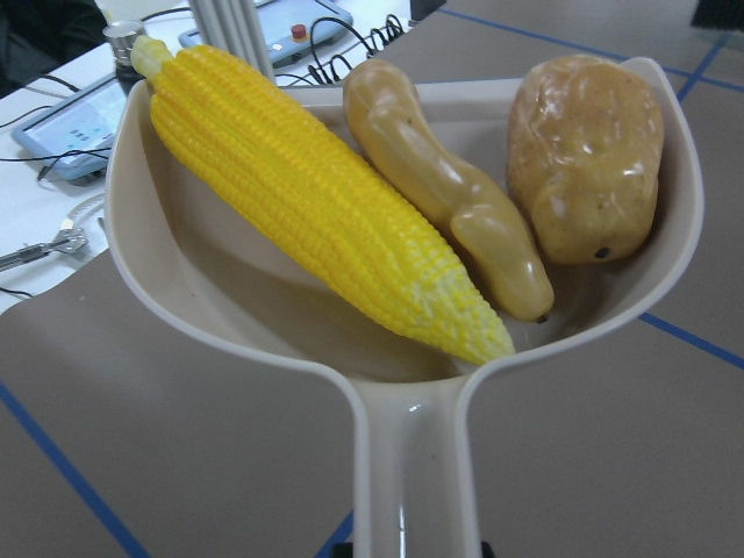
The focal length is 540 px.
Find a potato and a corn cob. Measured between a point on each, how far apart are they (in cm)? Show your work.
Potato: pixel (585, 119), depth ≈ 17.0 cm
Corn cob: pixel (234, 128), depth ≈ 18.2 cm
Offset in the image plane ≈ 11.3 cm
Depth offset = 18.2 - 17.0 = 1.2 cm
Straight-line distance = sqrt(offset in the image plane^2 + depth offset^2) = sqrt(11.3^2 + 1.2^2) = 11.4 cm
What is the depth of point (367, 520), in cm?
12.1
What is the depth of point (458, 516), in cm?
12.5
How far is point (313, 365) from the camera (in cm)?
13.7
